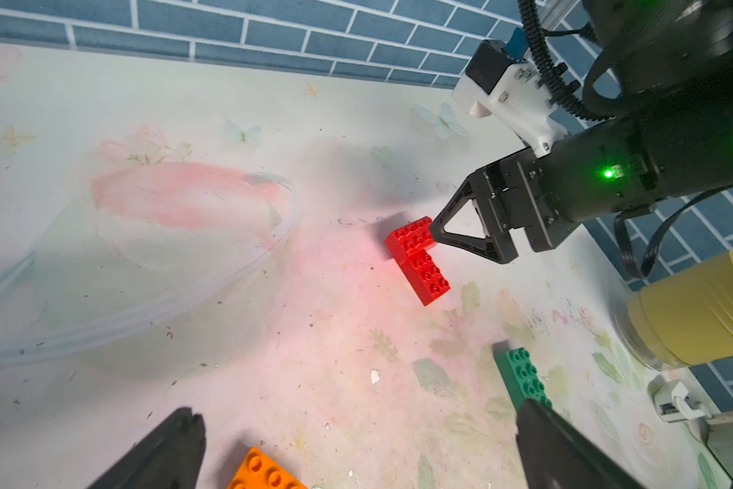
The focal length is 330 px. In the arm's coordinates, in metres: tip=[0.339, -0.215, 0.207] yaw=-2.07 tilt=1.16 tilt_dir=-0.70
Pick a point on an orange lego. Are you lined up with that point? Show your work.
Orange lego: at (262, 479)
Going straight down, the gripper lands at: (248, 457)
Gap right in the picture ≈ 0.012 m
Gap up in the picture ≈ -0.011 m
Picture right, in the arm's axes = (cos(yaw), sin(yaw)) = (cos(-2.07), sin(-2.07)) = (-0.479, -0.878)
Picture up, in the arm's axes = (-sin(yaw), cos(yaw)) = (0.878, -0.479)
Move = gap right × picture right + gap up × picture up = 0.012 × (-0.479, -0.878) + (-0.011) × (0.878, -0.479) = (-0.015, -0.005) m
Goal = tip + move = (0.339, -0.215) + (-0.015, -0.005) = (0.324, -0.220) m
Distance to move = √((-0.015)² + (-0.005)²) = 0.016 m
Lined up (within 0.02 m)? 0.016 < 0.02, so yes
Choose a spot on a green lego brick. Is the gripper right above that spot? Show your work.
Green lego brick: at (517, 370)
Going straight down, the gripper lands at: (248, 457)
Gap right in the picture ≈ 0.262 m
Gap up in the picture ≈ 0.079 m
Picture right, in the arm's axes = (cos(yaw), sin(yaw)) = (cos(-2.07), sin(-2.07)) = (-0.479, -0.878)
Picture up, in the arm's axes = (-sin(yaw), cos(yaw)) = (0.878, -0.479)
Move = gap right × picture right + gap up × picture up = 0.262 × (-0.479, -0.878) + 0.079 × (0.878, -0.479) = (-0.056, -0.268) m
Goal = tip + move = (0.339, -0.215) + (-0.056, -0.268) = (0.283, -0.483) m
Distance to move = √((-0.056)² + (-0.268)²) = 0.274 m
Lined up (within 0.02 m)? 0.274 ≥ 0.02, so no
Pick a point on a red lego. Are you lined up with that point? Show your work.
Red lego: at (408, 242)
Going straight down, the gripper lands at: (248, 457)
Gap right in the picture ≈ 0.126 m
Gap up in the picture ≈ 0.181 m
Picture right, in the arm's axes = (cos(yaw), sin(yaw)) = (cos(-2.07), sin(-2.07)) = (-0.479, -0.878)
Picture up, in the arm's axes = (-sin(yaw), cos(yaw)) = (0.878, -0.479)
Move = gap right × picture right + gap up × picture up = 0.126 × (-0.479, -0.878) + 0.181 × (0.878, -0.479) = (0.099, -0.197) m
Goal = tip + move = (0.339, -0.215) + (0.099, -0.197) = (0.438, -0.412) m
Distance to move = √(0.099² + (-0.197)²) = 0.220 m
Lined up (within 0.02 m)? 0.220 ≥ 0.02, so no
